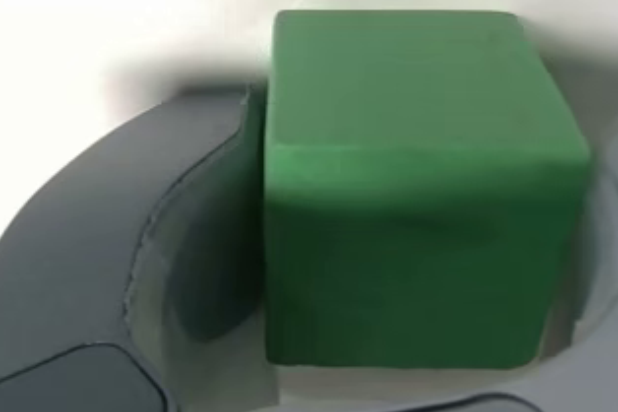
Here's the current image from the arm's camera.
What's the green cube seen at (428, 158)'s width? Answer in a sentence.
The green cube seen at (428, 158) measures 1.5 inches across.

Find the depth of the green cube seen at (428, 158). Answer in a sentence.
From where the picture was taken, the green cube seen at (428, 158) is about 3.6 inches away.

